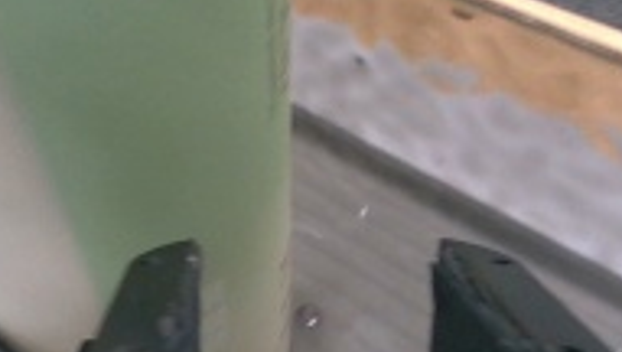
(1) What distance separates the spot at pixel (53, 190) from the camera, in centimetres? A rough figure will do.
Solution: 10
(2) Say which is more distant from the camera: the spot at pixel (529, 50) or the spot at pixel (441, 128).
Solution: spot at pixel (441, 128)
(3) From where the camera stands, is the spot at pixel (102, 174) or the spot at pixel (304, 50) closer?
Solution: spot at pixel (102, 174)
(4) Of the two, the spot at pixel (307, 109) and the spot at pixel (226, 128), which one is farther back?
Solution: spot at pixel (307, 109)
(5) Estimate the real-world distance between the spot at pixel (53, 190) and the spot at pixel (304, 50). Use centimetres. A rough figure will do.
Solution: 17
(6) For the log: distance between the spot at pixel (102, 174) and the spot at pixel (529, 50), in centimetres? A rough figure will do.
Solution: 14
